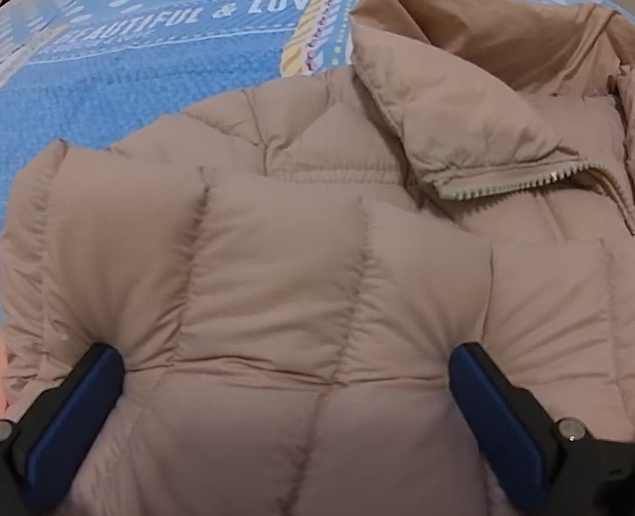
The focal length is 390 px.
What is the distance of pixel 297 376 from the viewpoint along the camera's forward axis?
100mm

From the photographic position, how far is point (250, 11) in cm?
31.8

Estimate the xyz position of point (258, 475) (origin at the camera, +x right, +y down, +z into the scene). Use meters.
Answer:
(-0.013, 0.054, 0.085)

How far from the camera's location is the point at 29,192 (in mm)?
100

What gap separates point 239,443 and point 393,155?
119 mm

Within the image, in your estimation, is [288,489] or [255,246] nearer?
[288,489]

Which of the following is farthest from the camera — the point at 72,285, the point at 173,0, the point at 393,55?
the point at 173,0

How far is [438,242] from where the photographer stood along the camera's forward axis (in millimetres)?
117

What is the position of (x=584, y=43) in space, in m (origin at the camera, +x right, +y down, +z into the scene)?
(0.204, -0.153, 0.208)

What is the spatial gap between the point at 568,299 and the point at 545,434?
61mm

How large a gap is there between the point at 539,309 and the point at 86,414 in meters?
0.14

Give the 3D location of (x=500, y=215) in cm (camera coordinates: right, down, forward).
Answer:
(7.2, -1.6, 14.2)

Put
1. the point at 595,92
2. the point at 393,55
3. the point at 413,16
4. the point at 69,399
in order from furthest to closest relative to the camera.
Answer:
the point at 595,92
the point at 413,16
the point at 393,55
the point at 69,399

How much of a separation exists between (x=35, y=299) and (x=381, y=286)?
0.11 meters

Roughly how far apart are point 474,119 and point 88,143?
0.685 feet

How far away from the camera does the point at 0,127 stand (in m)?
0.22

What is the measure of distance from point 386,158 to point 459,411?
99 millimetres

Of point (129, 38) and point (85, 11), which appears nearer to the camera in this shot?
point (129, 38)

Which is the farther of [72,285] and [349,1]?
[349,1]

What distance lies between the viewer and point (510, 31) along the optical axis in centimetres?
18.8

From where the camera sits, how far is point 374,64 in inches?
6.11

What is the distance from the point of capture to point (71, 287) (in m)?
0.10

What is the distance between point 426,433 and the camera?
0.09 metres
